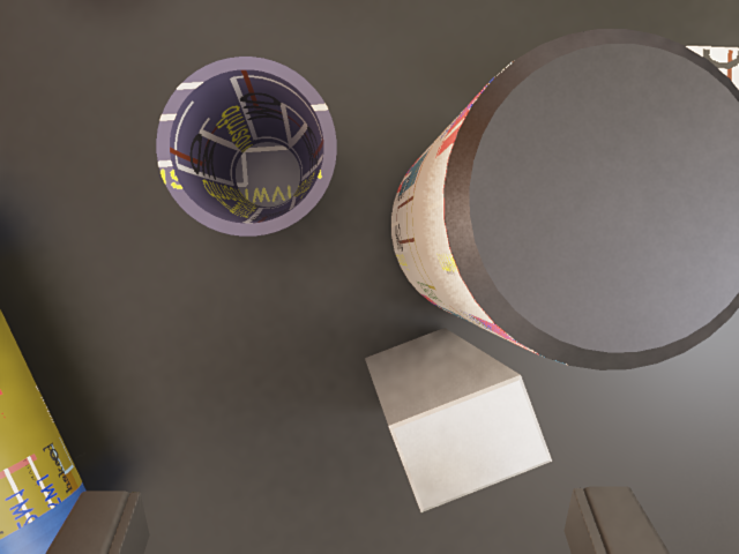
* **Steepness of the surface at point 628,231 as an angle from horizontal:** 0°
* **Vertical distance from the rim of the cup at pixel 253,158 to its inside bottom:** 0.063 m
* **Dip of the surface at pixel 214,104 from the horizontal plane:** 83°
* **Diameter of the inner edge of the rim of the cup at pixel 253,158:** 0.040 m
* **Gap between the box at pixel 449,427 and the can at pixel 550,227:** 0.006 m
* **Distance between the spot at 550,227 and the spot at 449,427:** 0.049 m
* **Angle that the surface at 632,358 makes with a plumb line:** 45°
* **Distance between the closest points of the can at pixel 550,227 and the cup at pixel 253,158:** 0.022 m
